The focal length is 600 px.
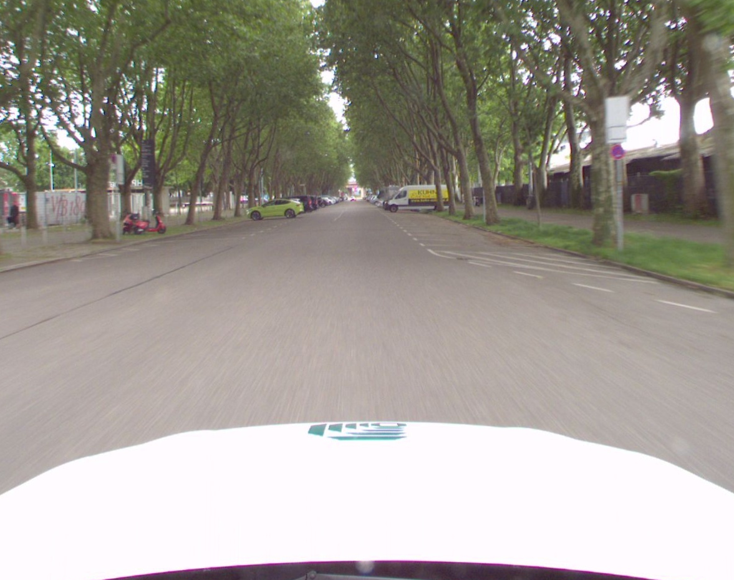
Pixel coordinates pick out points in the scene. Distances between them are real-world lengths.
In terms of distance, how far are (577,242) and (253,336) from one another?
15.8m

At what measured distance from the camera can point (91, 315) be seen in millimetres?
8568

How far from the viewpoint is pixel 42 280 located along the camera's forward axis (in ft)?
43.0

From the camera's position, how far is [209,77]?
3027 cm

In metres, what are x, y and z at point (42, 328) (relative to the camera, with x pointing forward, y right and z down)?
(7.68, -4.11, 0.46)

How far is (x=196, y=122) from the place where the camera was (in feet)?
188

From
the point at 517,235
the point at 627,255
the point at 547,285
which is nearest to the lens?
the point at 547,285

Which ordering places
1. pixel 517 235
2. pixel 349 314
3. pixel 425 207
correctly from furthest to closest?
pixel 425 207, pixel 517 235, pixel 349 314

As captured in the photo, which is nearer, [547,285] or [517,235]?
[547,285]

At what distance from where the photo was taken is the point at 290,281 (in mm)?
11379

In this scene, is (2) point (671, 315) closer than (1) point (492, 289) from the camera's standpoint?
Yes

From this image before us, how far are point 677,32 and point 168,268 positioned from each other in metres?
11.8

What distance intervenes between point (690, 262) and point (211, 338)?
408 inches

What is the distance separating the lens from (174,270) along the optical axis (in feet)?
45.4

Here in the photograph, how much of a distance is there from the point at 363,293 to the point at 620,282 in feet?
16.2

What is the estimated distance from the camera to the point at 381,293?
990cm

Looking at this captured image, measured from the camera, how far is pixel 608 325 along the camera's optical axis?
7444 mm

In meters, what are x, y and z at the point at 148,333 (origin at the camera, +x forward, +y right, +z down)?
(7.18, -2.58, 0.49)

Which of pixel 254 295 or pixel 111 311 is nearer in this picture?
pixel 111 311

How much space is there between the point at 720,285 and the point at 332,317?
677 centimetres

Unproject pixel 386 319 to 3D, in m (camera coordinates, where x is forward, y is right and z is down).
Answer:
(7.68, 0.23, 0.34)

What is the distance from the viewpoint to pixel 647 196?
30.1 metres

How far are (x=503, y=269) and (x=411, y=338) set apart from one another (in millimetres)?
7270
